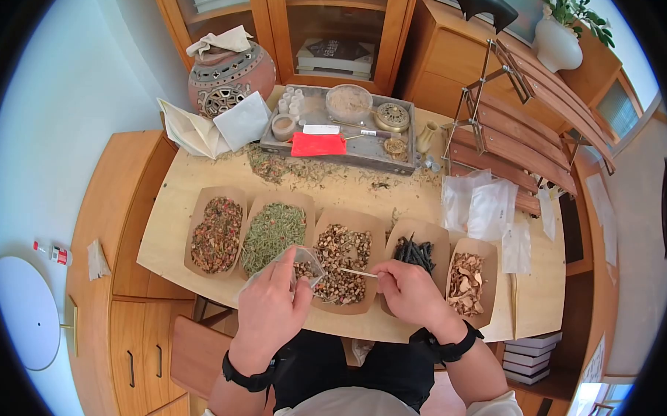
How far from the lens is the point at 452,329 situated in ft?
0.767

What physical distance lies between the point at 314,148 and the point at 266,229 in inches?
6.58

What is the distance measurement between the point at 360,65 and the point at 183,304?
49.10 inches

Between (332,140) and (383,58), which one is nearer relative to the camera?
(332,140)

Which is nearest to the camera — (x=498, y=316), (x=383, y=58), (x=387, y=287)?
(x=387, y=287)

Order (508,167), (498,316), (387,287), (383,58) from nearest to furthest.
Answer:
(387,287) < (498,316) < (508,167) < (383,58)

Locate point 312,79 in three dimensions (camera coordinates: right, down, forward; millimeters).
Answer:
(-72, -439, 684)

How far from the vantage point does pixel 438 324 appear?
240 mm

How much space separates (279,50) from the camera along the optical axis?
57.6 centimetres

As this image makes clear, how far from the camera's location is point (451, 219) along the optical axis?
0.399m

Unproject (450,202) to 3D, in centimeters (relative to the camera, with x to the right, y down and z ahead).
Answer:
(22.5, -1.2, 39.5)

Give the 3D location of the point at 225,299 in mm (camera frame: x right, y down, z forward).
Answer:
(-194, 165, 354)

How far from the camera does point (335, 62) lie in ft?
2.159

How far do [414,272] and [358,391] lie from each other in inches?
12.14

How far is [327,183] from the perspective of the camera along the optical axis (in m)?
0.437

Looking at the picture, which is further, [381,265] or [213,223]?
[213,223]

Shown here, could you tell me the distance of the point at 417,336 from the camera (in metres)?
0.291

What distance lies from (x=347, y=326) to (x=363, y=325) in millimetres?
27

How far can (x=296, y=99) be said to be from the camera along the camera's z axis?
0.440 meters

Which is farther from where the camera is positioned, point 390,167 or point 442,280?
point 390,167

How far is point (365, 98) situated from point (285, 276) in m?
0.397

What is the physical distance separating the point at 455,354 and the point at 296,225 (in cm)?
33.1

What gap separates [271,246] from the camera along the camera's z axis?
37.3 centimetres
